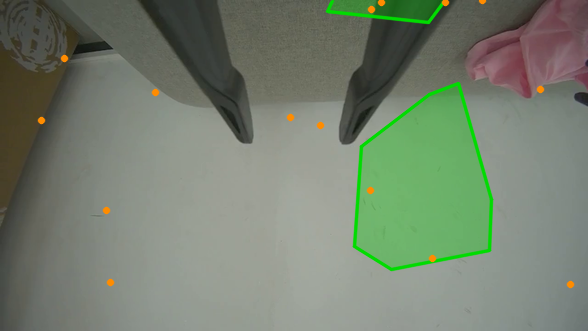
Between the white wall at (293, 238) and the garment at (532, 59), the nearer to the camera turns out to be the garment.
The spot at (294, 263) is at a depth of four hundred sixty-three millimetres.
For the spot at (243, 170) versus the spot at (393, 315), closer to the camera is the spot at (393, 315).
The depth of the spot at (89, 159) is five hundred seventy-nine millimetres.
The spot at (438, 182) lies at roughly four hundred ninety-eight millimetres from the camera.
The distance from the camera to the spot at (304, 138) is five hundred sixty-two millimetres.
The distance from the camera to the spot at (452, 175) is five hundred one millimetres.
